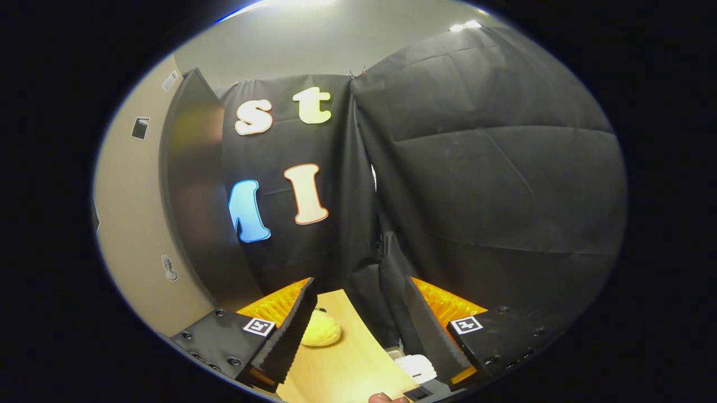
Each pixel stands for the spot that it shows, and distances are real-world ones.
**Tell me how far it is between pixel column 417, row 235 and pixel column 409, row 258. Reply in plain English.**
approx 6.8 in

**what depth is pixel column 373, row 193 at
Reply in plain English.**
It's 33.3 in away.

**Does pixel column 481, row 195 or pixel column 417, row 235 sit farther from the camera? Reply in plain English.**
Pixel column 417, row 235, it's more distant.

**What distance is pixel column 243, row 116 from the camera at? Reply in plain English.**
Roughly 24.5 in.

**Verify: pixel column 269, row 305 has smaller depth from the camera than pixel column 489, row 302.**
yes

